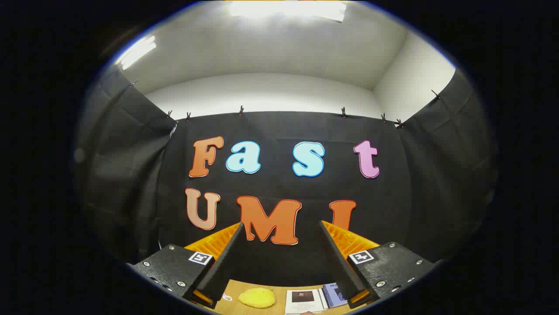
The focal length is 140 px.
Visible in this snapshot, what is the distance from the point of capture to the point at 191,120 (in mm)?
1054

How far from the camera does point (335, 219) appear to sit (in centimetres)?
72.8

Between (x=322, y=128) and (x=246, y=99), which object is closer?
(x=322, y=128)

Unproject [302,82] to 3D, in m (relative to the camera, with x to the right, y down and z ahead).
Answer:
(0.319, -1.470, 1.943)

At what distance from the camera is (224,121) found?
39.91 inches

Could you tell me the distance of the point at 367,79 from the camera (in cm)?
185.7

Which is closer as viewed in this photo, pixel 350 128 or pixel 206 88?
pixel 350 128

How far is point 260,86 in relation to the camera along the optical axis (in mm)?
1846

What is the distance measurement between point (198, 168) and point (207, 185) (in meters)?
0.164

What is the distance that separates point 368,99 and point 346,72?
2.205 feet

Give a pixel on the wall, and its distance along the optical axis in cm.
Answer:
(271, 93), 180.3 cm

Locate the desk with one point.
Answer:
(271,290)

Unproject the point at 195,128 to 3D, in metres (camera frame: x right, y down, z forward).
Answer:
(-0.728, -0.328, 1.009)

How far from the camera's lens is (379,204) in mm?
754

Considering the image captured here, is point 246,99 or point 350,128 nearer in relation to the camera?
point 350,128

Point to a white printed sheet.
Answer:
[302,300]

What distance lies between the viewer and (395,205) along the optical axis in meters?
0.741

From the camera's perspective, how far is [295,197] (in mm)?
783

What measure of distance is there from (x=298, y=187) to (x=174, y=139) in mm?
1113

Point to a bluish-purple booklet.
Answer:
(334, 294)

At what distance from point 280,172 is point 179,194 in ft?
2.479
